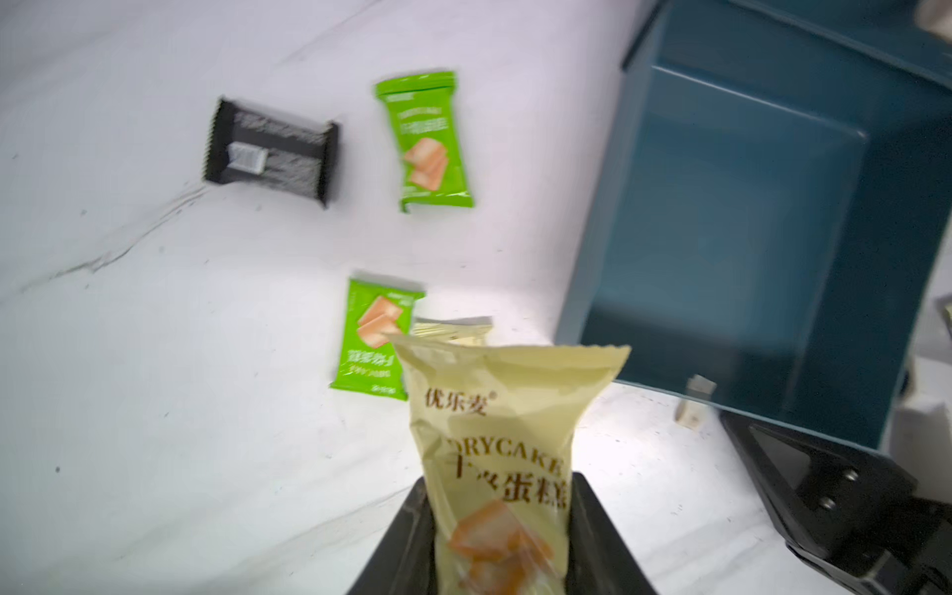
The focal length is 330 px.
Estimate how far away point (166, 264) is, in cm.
22.4
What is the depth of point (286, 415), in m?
0.232
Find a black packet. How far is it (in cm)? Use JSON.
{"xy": [270, 151], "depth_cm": 21.6}
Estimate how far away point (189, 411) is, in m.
0.232
